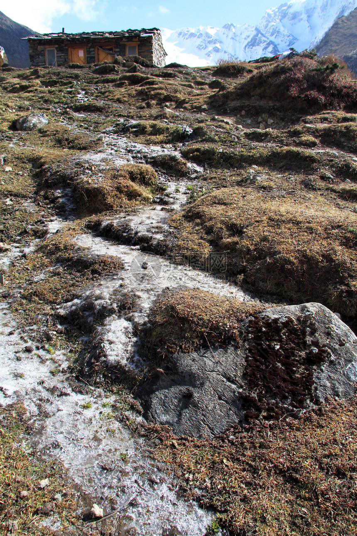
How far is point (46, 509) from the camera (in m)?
2.357
